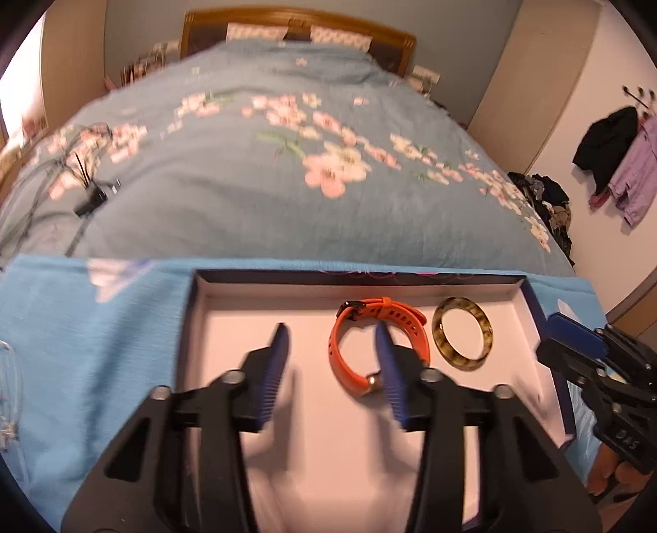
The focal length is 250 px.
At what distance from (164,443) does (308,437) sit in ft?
0.30

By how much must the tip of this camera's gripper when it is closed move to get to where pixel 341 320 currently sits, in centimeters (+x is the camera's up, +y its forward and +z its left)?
(0.1, 2.0, -0.6)

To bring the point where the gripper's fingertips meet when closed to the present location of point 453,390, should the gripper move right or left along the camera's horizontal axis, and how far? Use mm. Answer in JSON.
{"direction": "right", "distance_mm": 38}

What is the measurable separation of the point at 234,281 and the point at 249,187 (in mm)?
199

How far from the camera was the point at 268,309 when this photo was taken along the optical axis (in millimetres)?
158

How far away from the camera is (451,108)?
1.85 metres

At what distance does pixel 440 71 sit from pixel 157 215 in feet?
7.70

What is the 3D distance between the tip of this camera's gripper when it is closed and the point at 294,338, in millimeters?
33

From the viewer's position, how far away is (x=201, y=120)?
0.37 m

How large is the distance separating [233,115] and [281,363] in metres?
0.46

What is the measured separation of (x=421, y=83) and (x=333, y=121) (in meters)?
1.80

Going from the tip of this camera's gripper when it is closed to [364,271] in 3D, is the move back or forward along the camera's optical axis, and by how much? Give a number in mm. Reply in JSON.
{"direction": "forward", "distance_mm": 35}

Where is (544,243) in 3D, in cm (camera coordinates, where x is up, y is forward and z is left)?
(5.6, 50.5, -58.0)

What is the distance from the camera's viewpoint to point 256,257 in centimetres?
28.6

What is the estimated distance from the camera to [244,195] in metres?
0.30

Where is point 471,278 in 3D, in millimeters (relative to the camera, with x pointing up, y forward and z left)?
(-11, 186, -116)

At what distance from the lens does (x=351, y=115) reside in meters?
0.64

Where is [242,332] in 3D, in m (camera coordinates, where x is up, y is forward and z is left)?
(-0.042, 0.146, 0.055)

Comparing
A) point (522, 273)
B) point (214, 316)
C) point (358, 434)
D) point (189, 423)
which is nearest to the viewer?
point (189, 423)

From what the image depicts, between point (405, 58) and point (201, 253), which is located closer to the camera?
point (201, 253)

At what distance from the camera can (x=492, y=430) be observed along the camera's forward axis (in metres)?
0.05

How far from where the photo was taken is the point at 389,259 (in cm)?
34.2

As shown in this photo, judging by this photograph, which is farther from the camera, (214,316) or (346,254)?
(346,254)

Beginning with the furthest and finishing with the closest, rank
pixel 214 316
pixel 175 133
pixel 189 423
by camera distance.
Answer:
pixel 175 133 → pixel 214 316 → pixel 189 423

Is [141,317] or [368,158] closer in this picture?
[141,317]

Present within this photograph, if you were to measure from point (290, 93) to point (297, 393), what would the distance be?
28.26 inches

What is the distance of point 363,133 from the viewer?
0.59m
